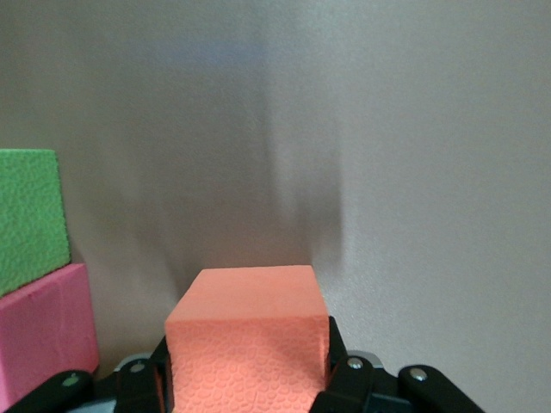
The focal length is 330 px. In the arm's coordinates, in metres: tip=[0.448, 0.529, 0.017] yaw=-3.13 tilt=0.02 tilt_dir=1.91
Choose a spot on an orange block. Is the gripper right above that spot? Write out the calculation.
Orange block: at (247, 329)
Going straight down, the gripper lands at: (255, 329)
Gap right in the picture ≈ 0.000 m
Gap up in the picture ≈ 0.024 m
Picture right, in the arm's axes = (cos(yaw), sin(yaw)) = (cos(-3.13), sin(-3.13)) = (-1.000, -0.012)
Picture up, in the arm's axes = (-sin(yaw), cos(yaw)) = (0.012, -1.000)
Move = gap right × picture right + gap up × picture up = 0.000 × (-1.000, -0.012) + 0.024 × (0.012, -1.000) = (0.000, -0.024) m
Goal = tip + move = (0.448, 0.529) + (0.000, -0.024) = (0.448, 0.505) m
Length of the move = √(0.000² + (-0.024)²) = 0.024 m
Lined up (within 0.02 m)? 0.024 ≥ 0.02, so no
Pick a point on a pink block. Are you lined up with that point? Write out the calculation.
Pink block: at (46, 317)
Going straight down, the gripper lands at: (255, 329)
Gap right in the picture ≈ -0.092 m
Gap up in the picture ≈ 0.014 m
Picture right, in the arm's axes = (cos(yaw), sin(yaw)) = (cos(-3.13), sin(-3.13)) = (-1.000, -0.012)
Picture up, in the arm's axes = (-sin(yaw), cos(yaw)) = (0.012, -1.000)
Move = gap right × picture right + gap up × picture up = -0.092 × (-1.000, -0.012) + 0.014 × (0.012, -1.000) = (0.092, -0.013) m
Goal = tip + move = (0.448, 0.529) + (0.092, -0.013) = (0.540, 0.516) m
Length of the move = √(0.092² + (-0.013)²) = 0.093 m
Lined up (within 0.02 m)? 0.093 ≥ 0.02, so no
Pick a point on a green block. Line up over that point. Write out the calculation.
Green block: at (35, 249)
Going straight down, the gripper lands at: (255, 329)
Gap right in the picture ≈ -0.101 m
Gap up in the picture ≈ 0.043 m
Picture right, in the arm's axes = (cos(yaw), sin(yaw)) = (cos(-3.13), sin(-3.13)) = (-1.000, -0.012)
Picture up, in the arm's axes = (-sin(yaw), cos(yaw)) = (0.012, -1.000)
Move = gap right × picture right + gap up × picture up = -0.101 × (-1.000, -0.012) + 0.043 × (0.012, -1.000) = (0.102, -0.042) m
Goal = tip + move = (0.448, 0.529) + (0.102, -0.042) = (0.550, 0.487) m
Length of the move = √(0.102² + (-0.042)²) = 0.110 m
Lined up to begin with (within 0.02 m)? 0.110 ≥ 0.02, so no
